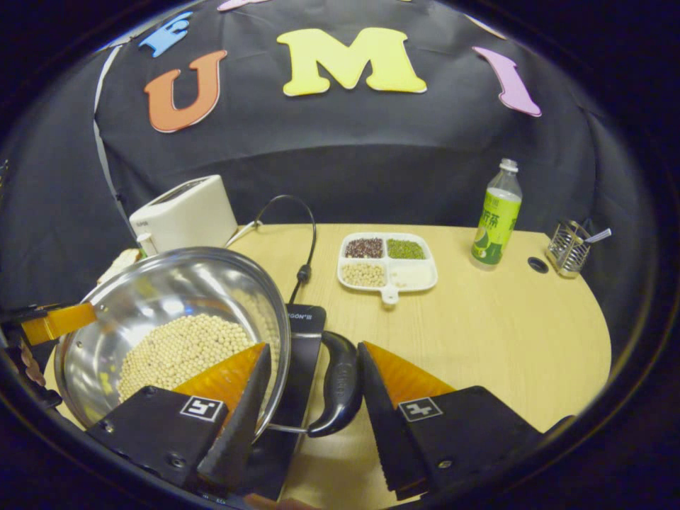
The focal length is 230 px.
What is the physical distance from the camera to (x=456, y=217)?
585mm

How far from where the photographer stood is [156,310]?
194 mm

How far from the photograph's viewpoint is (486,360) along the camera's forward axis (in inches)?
8.03

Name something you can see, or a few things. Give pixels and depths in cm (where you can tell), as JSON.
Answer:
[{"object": "small wire holder", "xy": [569, 247]}, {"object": "green bottle", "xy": [496, 215], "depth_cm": 28.7}]

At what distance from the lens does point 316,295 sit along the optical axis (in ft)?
1.045

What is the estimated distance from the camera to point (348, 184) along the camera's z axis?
1.815 feet

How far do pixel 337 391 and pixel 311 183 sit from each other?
54.4cm

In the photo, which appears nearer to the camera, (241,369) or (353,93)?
(241,369)

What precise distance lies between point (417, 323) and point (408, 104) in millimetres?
540

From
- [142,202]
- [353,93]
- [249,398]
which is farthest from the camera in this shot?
[142,202]

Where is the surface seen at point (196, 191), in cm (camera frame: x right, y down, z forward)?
(-25.5, -13.5, 33.8)

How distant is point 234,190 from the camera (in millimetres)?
569

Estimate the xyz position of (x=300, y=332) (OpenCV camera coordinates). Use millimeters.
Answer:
(-38, 88, 213)

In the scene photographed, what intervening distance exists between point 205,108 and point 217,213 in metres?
0.378

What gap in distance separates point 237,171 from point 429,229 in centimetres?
51.3

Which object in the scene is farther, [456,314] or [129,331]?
[456,314]

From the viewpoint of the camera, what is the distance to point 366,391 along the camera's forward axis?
10.1cm

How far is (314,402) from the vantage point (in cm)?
17.4
